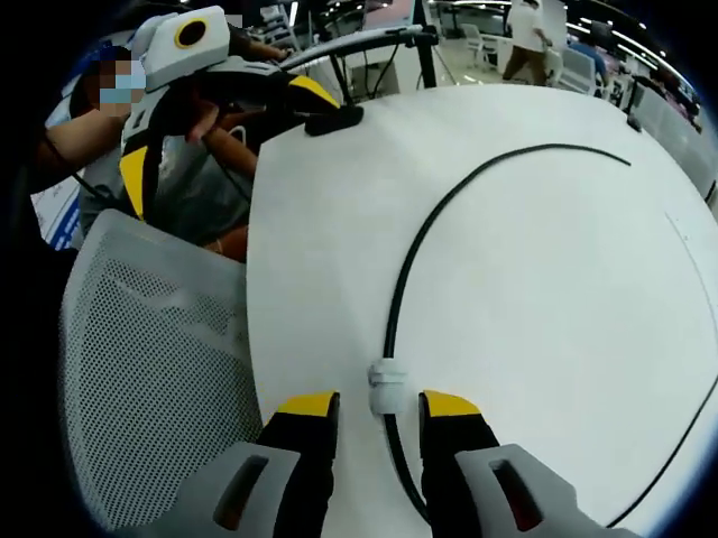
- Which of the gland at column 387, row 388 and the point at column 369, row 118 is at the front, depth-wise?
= gland at column 387, row 388
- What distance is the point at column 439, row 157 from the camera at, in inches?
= 9.2
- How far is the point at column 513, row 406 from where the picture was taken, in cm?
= 11.1
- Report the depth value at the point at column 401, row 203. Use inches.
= 8.2
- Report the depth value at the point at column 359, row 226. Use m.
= 0.205
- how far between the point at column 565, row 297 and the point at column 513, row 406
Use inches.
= 3.5
